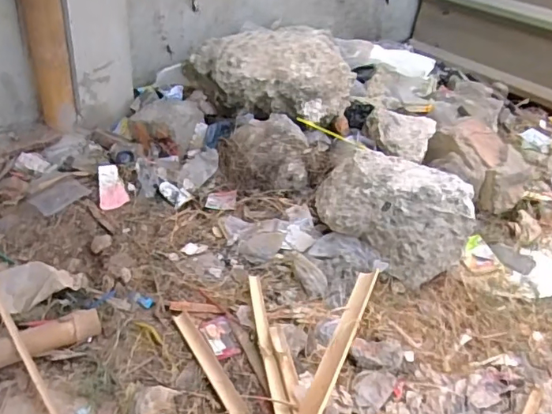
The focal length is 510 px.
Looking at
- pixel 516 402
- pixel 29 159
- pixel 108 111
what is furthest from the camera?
pixel 108 111

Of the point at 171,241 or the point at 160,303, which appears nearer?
the point at 160,303

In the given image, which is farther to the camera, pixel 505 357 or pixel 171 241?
pixel 171 241

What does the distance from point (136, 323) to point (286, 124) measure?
63.5 centimetres

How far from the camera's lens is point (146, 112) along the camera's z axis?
1.41 meters

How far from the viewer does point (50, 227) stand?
44.87 inches

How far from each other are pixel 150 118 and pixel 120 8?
11.33 inches

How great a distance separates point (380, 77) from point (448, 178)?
68.0 centimetres

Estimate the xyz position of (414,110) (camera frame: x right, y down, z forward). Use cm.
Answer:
(42.2, -29.6, 158.3)

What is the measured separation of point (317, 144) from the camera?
1.39 m

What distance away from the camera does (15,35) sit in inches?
49.66

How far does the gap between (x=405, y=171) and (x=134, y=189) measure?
25.49 inches

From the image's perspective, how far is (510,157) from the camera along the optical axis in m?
1.27

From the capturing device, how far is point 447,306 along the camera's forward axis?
1108 millimetres

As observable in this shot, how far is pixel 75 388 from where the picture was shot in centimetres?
83.6

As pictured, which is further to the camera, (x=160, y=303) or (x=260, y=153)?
(x=260, y=153)

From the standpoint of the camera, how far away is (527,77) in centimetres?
184.6

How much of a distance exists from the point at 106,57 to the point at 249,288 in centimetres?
76.7

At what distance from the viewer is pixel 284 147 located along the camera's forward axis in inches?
50.06

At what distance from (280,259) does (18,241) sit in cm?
57.6

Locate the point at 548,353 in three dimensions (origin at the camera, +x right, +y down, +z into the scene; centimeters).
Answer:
(54.4, 29.3, 104.5)

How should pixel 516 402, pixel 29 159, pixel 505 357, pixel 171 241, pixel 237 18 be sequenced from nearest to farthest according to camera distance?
1. pixel 516 402
2. pixel 505 357
3. pixel 171 241
4. pixel 29 159
5. pixel 237 18

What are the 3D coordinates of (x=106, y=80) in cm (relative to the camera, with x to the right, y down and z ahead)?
(-46.8, -34.9, 140.2)
